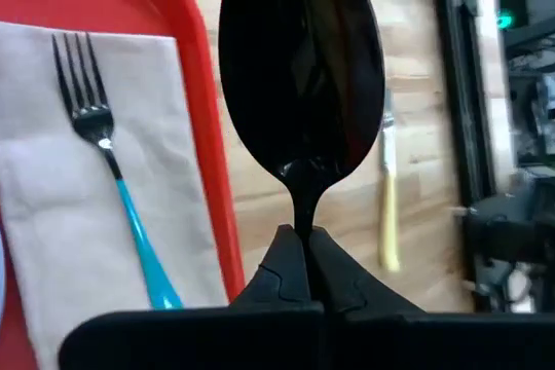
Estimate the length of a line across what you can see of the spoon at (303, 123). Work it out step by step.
True size ≈ 4.2 cm
Endpoints: (233, 123), (379, 123)
Size in pixels = 379 − 233 = 146 px
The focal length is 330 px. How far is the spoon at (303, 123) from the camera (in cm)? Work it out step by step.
Distance = focal length × true size / size in pixels = 330 × 4.2 / 146 = 9.5 cm
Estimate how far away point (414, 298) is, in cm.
42.3
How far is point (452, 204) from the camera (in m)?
0.478
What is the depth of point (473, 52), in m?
0.493
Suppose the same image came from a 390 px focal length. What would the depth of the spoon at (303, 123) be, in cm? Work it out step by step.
Distance = focal length × true size / size in pixels = 390 × 4.2 / 146 = 11.2 cm
